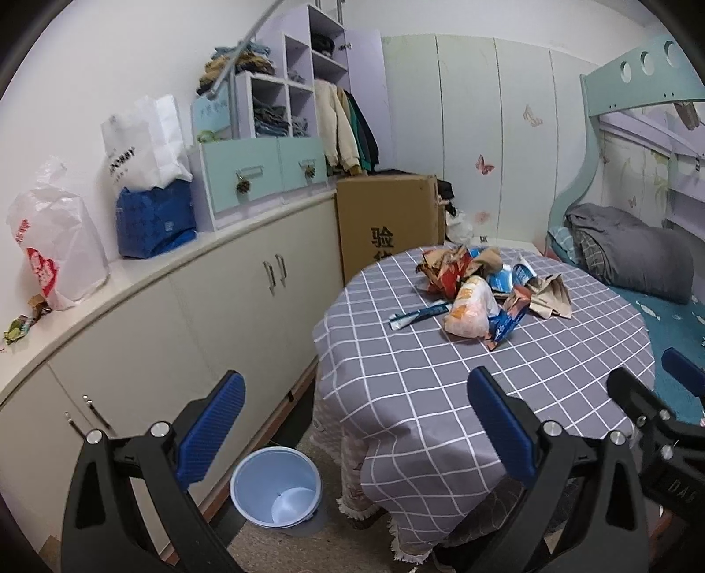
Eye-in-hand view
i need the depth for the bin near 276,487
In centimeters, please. 69.2 centimeters.
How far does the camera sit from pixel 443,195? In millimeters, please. 1539 millimeters.
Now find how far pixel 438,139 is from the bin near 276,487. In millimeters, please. 1996 millimeters.
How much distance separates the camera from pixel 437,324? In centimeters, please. 36.3 centimeters.
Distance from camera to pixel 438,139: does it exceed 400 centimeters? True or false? False.
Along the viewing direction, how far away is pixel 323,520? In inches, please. 25.2 inches.
